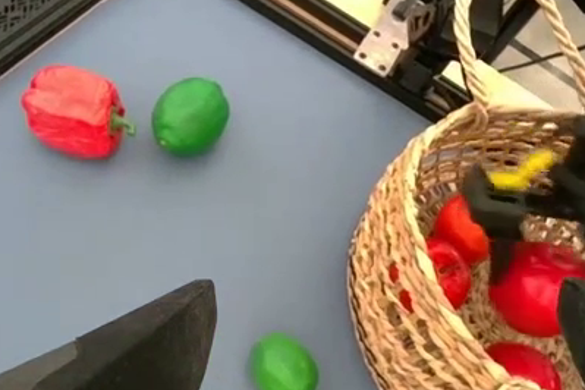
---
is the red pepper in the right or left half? left
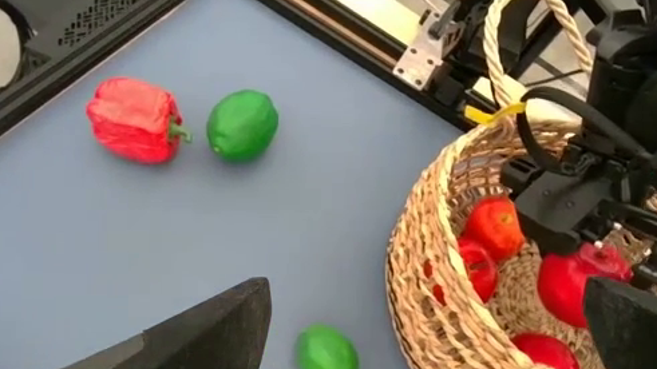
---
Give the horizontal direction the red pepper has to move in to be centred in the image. right
